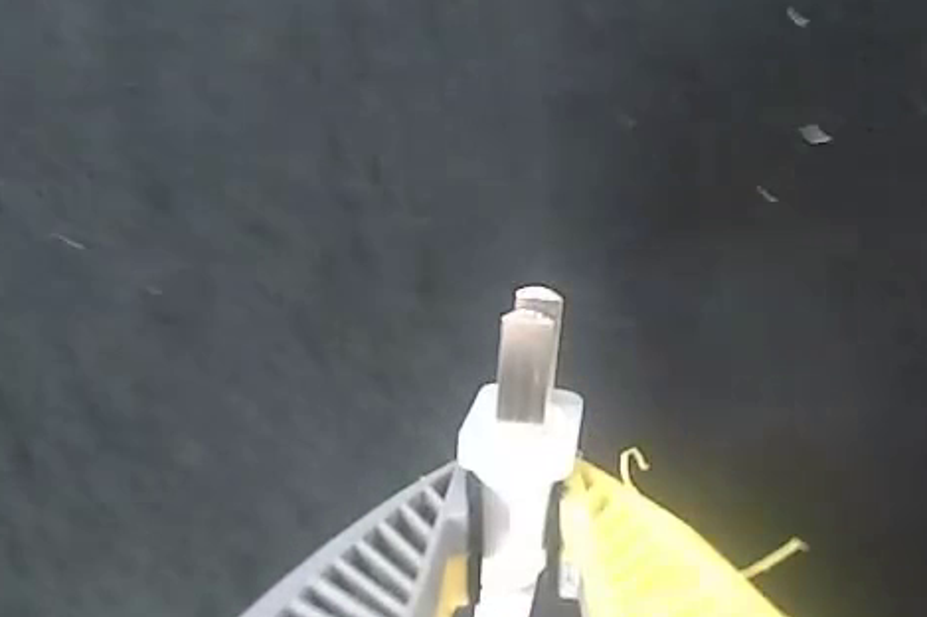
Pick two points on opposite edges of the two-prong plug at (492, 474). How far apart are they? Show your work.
Physical size ≈ 1.3 cm
Opposite edges: (458, 465), (552, 490)
Apparent size = √((552 - 458)² + (490 - 465)²) = 97 px
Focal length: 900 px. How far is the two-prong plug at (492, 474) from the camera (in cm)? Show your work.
Distance from the camera = focal length × physical size / apparent size = 900 × 1.3 / 97 = 12.1 cm
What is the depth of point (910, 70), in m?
0.15
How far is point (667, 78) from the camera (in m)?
0.15
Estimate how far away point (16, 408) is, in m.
0.16
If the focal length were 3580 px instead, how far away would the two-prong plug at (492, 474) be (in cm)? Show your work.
Distance from the camera = focal length × physical size / apparent size = 3580 × 1.3 / 97 = 48.0 cm
